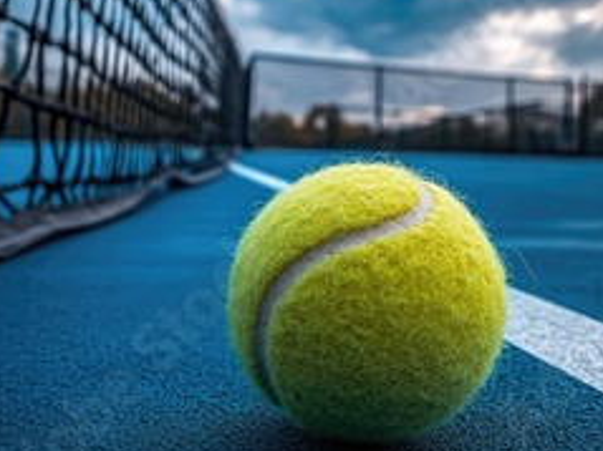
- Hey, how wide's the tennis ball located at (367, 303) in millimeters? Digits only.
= 67
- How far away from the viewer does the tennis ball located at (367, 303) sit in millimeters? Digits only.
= 208
